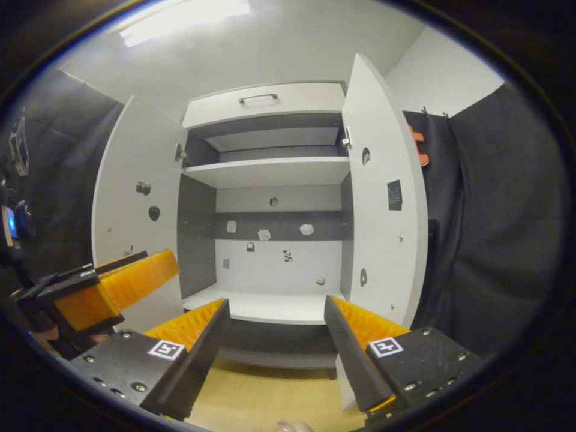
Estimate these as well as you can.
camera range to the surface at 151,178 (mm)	379
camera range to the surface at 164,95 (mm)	404
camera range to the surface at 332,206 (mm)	718
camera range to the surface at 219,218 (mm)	763
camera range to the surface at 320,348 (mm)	478
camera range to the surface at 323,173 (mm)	564
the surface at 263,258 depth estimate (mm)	728
